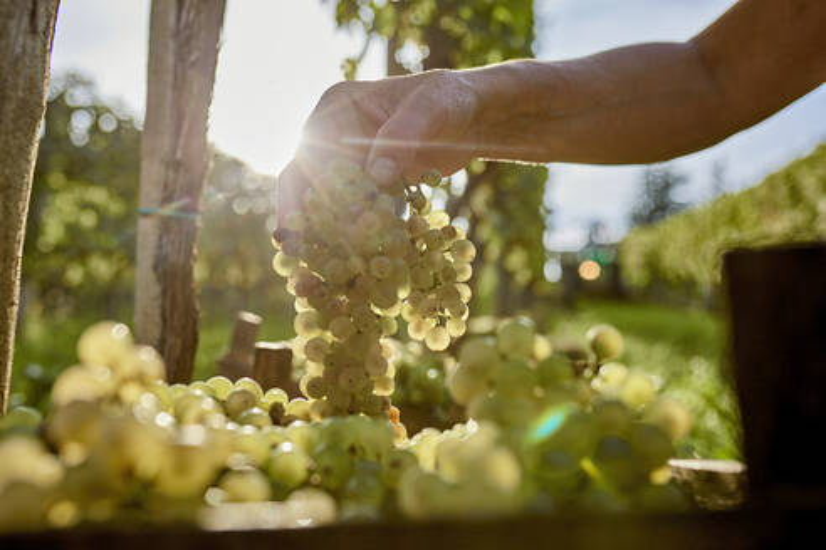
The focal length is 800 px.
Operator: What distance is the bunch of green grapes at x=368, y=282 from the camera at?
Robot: approximately 55.2 centimetres
